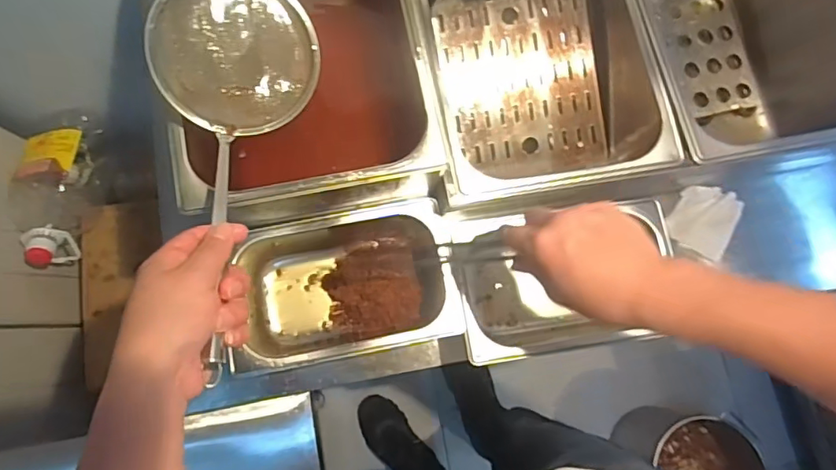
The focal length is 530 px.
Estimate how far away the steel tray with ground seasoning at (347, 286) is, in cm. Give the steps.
Edge pixels: (232, 357), (461, 312)
Real size ≈ 29.2 cm
Size in the image = √((461 - 232)² + (357 - 312)²) = 233 px
Distance from the camera = focal length × real size / size in the image = 530 × 29.2 / 233 = 66.4 cm
